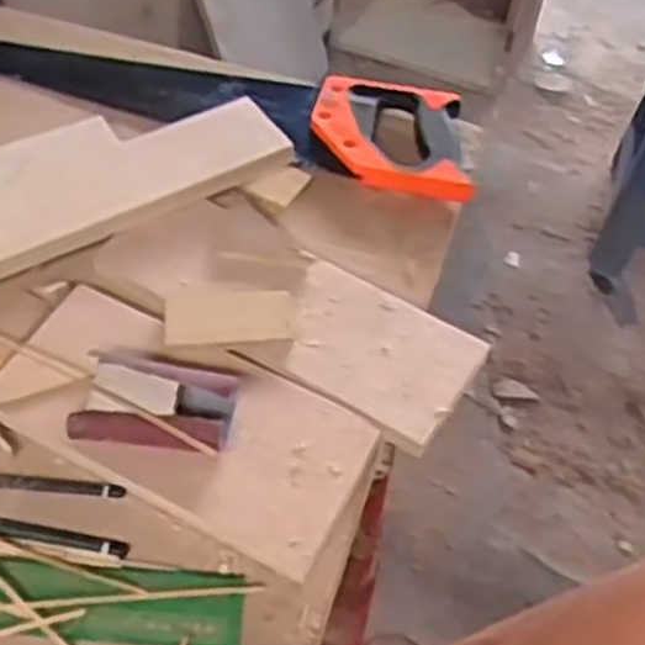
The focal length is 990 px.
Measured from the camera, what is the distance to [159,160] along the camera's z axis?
780 mm

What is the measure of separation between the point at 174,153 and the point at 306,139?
0.375 feet

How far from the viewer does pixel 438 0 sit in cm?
226.3

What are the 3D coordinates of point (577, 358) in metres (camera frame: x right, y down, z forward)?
(0.433, 0.059, 1.724)

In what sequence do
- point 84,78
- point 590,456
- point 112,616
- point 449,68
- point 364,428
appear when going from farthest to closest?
point 449,68 > point 590,456 > point 84,78 > point 364,428 > point 112,616

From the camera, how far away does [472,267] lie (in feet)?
5.86

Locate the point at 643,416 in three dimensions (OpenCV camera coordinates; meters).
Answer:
(0.527, 0.153, 1.683)

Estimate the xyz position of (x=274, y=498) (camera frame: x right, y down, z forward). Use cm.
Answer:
(-3.0, 11.0, 62.2)

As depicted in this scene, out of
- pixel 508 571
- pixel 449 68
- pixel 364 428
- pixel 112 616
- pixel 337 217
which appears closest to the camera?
pixel 112 616

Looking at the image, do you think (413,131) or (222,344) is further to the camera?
(413,131)

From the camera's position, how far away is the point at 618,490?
5.150 feet

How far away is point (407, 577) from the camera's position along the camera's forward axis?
143.0cm

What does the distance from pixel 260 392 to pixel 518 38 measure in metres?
1.57

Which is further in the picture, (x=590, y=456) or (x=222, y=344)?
(x=590, y=456)

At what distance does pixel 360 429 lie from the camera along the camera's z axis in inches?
25.75

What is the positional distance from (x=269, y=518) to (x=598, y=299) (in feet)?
4.33

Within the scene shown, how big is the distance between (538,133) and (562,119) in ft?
0.28

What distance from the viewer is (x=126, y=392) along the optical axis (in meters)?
0.63

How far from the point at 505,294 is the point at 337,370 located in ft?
3.77

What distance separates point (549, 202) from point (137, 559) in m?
1.47

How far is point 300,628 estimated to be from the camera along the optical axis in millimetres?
589

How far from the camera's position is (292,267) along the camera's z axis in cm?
73.3

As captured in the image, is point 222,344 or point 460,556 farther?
point 460,556
